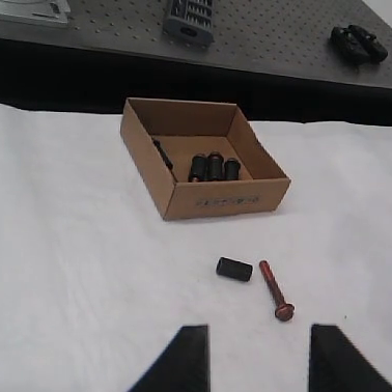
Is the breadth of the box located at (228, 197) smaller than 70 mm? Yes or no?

No.

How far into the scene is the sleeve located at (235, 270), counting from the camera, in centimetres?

49.6 cm.

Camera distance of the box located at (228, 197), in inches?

21.3 in.

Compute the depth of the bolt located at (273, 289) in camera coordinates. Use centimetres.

50.3 cm.

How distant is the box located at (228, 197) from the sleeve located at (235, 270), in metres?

0.087 m.

